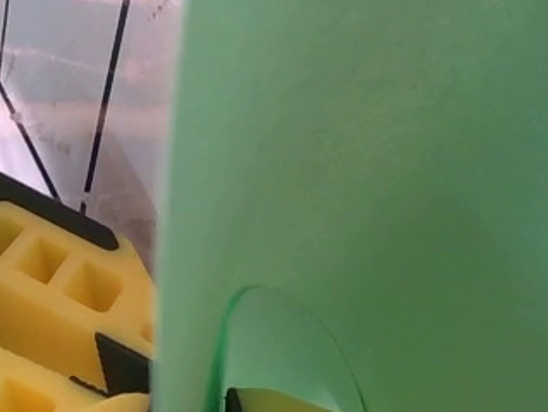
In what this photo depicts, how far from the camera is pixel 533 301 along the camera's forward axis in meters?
0.077

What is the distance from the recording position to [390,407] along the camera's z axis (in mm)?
95

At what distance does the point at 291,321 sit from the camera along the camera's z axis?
107 mm

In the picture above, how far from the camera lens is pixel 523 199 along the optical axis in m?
0.076

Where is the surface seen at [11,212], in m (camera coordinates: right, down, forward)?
(-0.053, 0.001, 0.133)

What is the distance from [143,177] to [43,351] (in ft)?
0.154

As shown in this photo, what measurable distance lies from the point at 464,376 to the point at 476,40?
1.54 inches

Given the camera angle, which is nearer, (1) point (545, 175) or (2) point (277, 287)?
(1) point (545, 175)

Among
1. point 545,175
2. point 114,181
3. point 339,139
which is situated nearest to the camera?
point 545,175

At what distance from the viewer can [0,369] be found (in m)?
0.108

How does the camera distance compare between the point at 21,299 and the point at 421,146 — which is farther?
the point at 21,299

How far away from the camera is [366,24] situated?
0.091 metres

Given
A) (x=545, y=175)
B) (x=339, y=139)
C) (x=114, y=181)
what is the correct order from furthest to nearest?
(x=114, y=181)
(x=339, y=139)
(x=545, y=175)

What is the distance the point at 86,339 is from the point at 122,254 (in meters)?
0.021

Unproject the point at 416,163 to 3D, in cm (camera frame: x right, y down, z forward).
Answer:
(1.7, -0.5, 8.7)

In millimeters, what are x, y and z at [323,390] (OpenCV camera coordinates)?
(7, 28, 105)

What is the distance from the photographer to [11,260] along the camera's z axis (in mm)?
125

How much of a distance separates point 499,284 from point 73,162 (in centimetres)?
14.1

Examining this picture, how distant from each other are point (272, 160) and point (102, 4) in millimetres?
87

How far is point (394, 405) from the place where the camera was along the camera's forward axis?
3.71 inches

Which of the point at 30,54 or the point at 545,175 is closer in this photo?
the point at 545,175

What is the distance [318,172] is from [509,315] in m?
0.033

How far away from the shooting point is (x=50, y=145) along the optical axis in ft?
0.677
